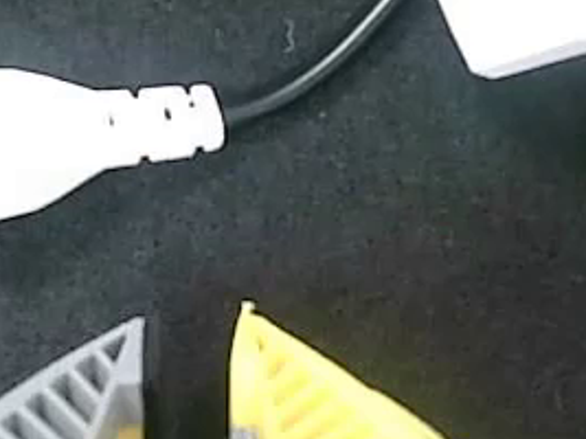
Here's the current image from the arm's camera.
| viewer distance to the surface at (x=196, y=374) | 14 cm |
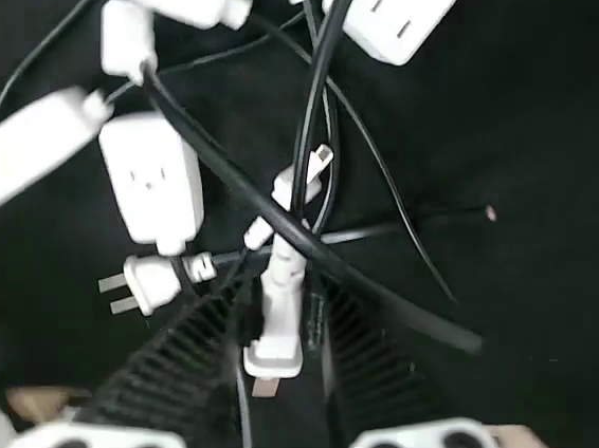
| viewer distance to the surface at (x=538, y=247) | 20 cm |
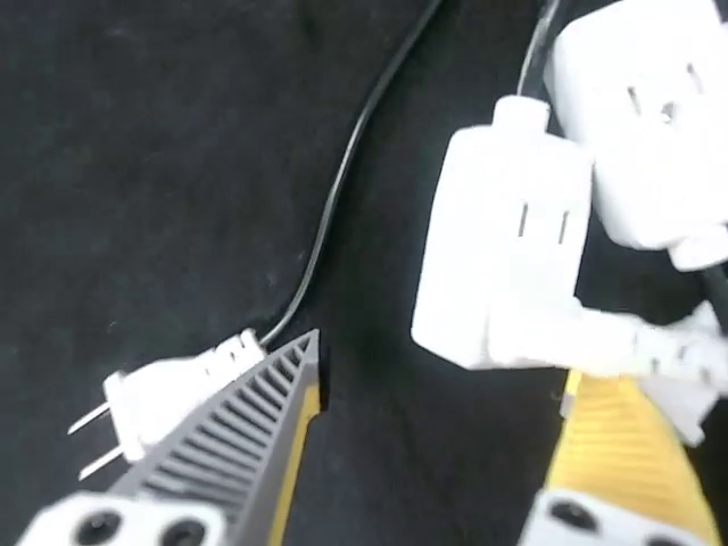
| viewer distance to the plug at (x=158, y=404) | 13 cm |
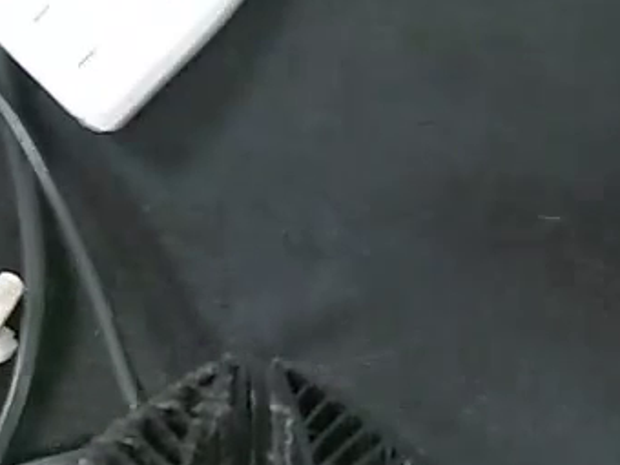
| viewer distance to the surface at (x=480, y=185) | 18 cm |
